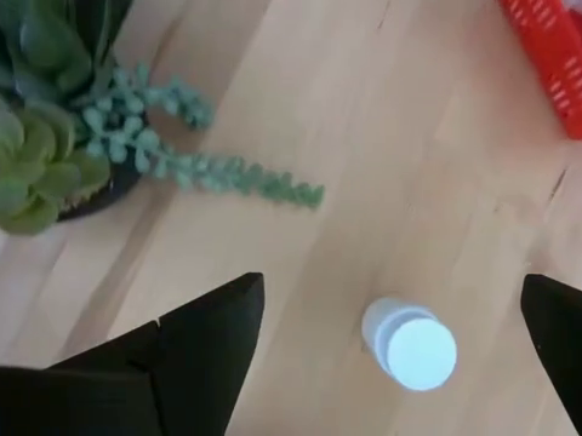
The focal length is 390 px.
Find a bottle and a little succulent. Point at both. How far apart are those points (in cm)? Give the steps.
Bottle: at (410, 345), depth ≈ 19.7 cm
Little succulent: at (27, 133), depth ≈ 16.7 cm
Difference across the image ≈ 19.7 cm
Depth difference = 19.7 - 16.7 = 3.0 cm
Straight-line distance = sqrt(difference across the image^2 + depth difference^2) = sqrt(19.7^2 + 3.0^2) = 19.9 cm
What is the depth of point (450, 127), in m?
0.284
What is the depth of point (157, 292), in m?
0.250
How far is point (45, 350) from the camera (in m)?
0.239
